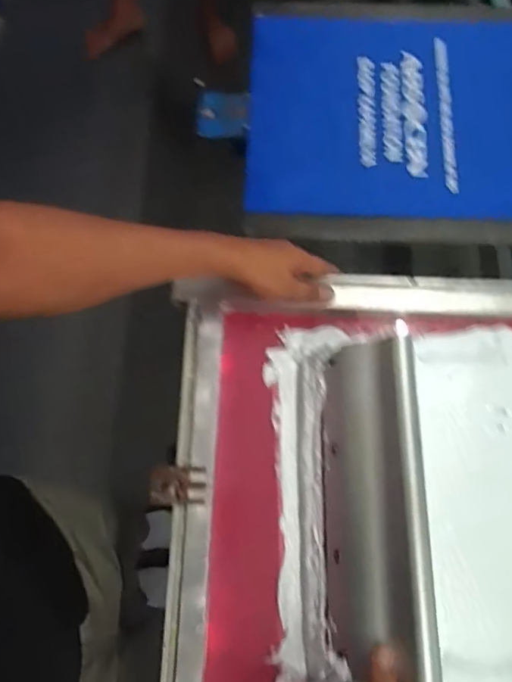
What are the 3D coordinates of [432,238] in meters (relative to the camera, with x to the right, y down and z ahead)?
(0.231, -0.135, 0.673)

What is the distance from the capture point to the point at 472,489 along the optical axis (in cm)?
58.2

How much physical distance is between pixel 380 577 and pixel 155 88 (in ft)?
6.387

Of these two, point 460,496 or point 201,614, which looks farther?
point 460,496

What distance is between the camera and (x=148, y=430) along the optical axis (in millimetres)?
984

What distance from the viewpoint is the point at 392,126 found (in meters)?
0.721

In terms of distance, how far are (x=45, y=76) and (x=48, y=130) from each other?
19.5cm

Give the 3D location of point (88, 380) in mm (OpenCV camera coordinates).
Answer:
(-307, 70, 971)

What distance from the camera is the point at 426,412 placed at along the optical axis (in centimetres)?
59.7

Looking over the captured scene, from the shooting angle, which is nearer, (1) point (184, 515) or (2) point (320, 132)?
(1) point (184, 515)

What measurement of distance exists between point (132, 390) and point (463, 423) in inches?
24.01

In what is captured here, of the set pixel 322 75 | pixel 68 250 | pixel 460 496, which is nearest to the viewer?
pixel 68 250

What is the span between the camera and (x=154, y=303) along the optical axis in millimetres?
979

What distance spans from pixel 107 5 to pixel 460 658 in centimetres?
206.8

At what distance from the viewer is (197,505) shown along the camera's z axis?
0.539 metres

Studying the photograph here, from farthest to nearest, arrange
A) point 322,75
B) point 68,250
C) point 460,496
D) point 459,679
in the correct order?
point 322,75 → point 460,496 → point 459,679 → point 68,250

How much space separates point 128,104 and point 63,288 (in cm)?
182.8

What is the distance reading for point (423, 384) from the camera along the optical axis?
0.601 meters

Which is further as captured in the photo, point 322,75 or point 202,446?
point 322,75

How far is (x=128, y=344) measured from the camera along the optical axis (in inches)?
38.72

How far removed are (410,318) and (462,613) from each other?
1.028 ft

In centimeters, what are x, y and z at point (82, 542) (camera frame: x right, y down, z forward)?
(-20.3, 23.5, 62.7)

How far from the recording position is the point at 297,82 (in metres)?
0.739
